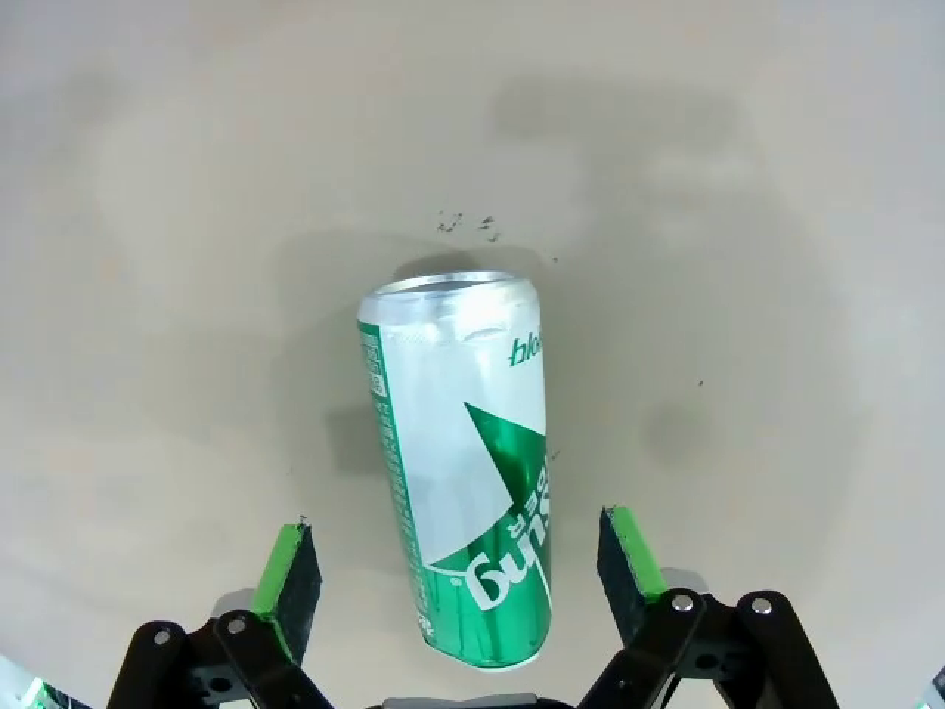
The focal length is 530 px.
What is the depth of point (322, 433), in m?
0.198
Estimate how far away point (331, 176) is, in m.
0.166
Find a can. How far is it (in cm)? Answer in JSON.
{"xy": [451, 340], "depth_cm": 13.2}
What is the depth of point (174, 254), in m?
0.177
